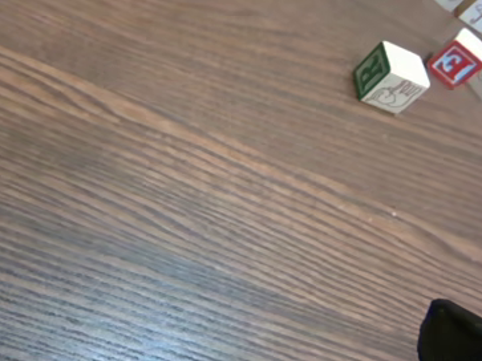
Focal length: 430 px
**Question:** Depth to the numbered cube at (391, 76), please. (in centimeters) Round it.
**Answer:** 26 cm

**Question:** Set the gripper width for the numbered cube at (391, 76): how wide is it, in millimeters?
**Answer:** 40 mm

